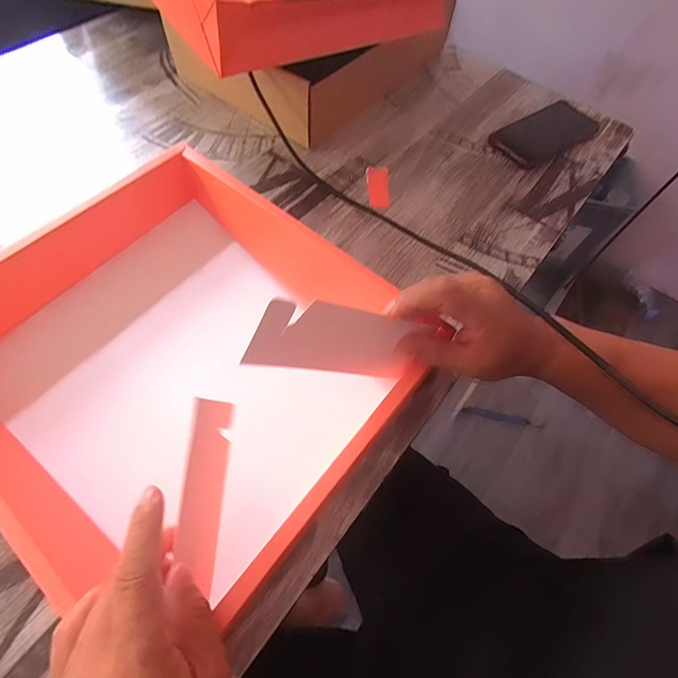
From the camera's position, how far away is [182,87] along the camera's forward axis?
1.955 feet

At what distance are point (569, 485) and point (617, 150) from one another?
0.793 meters

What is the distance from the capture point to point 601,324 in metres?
1.335

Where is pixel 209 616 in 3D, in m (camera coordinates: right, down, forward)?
(-0.073, 0.156, 0.229)

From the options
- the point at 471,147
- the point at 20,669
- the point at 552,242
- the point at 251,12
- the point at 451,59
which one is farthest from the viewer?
the point at 451,59

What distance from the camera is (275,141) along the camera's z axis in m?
0.545

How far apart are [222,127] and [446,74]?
0.370 meters

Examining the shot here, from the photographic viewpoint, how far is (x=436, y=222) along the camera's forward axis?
0.496m

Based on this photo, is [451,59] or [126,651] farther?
[451,59]

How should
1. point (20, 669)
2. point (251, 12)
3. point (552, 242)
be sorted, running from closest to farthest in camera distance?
point (20, 669) → point (251, 12) → point (552, 242)

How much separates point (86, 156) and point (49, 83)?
183 mm

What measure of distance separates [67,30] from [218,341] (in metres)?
0.648

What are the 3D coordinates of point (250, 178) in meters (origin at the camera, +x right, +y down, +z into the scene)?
(-0.112, -0.202, 0.515)

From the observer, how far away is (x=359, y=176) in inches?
20.94

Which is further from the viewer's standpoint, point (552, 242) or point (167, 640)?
point (552, 242)

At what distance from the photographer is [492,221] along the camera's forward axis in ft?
1.657

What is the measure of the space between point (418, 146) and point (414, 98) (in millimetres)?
111

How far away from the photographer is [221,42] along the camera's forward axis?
0.407m

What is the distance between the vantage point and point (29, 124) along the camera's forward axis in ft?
1.726

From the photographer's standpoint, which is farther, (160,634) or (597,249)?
(597,249)

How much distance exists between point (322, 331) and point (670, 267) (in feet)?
4.479

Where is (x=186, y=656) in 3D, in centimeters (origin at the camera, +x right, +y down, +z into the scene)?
(-7.8, 16.2, 20.8)

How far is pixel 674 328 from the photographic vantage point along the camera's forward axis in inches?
52.31
